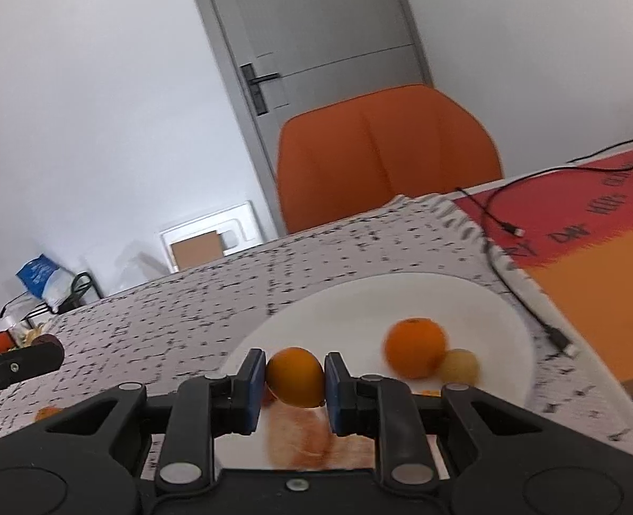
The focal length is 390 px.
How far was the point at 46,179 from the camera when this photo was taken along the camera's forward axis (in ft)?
5.37

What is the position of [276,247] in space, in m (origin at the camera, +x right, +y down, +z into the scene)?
(-0.056, -0.014, 0.551)

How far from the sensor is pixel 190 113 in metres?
1.60

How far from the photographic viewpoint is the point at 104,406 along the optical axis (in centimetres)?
7.6

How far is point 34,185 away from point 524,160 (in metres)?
2.18

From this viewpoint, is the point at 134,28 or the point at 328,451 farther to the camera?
the point at 134,28

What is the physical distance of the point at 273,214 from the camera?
180.2cm

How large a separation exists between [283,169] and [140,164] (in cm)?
121.1

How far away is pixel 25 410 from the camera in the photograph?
0.33 meters

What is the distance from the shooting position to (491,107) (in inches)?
47.21

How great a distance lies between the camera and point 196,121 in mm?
1620

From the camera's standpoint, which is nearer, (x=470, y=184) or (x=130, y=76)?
(x=470, y=184)

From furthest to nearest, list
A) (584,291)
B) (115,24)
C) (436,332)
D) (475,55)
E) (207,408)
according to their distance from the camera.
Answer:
1. (115,24)
2. (475,55)
3. (584,291)
4. (436,332)
5. (207,408)

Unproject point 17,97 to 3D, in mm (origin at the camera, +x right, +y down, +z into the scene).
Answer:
(-1493, -822, 1451)

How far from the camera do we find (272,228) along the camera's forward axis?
5.993 ft

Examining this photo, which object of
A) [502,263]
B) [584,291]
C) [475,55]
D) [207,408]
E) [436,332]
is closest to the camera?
[207,408]

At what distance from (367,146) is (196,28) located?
117.5 cm

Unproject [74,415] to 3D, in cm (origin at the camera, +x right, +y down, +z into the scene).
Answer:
(-5.2, 3.4, 6.9)

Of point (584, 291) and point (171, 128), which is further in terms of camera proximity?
point (171, 128)

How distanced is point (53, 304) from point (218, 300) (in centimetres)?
167.4

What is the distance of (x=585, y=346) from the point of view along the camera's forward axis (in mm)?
212

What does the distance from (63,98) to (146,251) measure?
886 mm

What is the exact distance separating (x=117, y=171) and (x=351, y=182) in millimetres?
1358
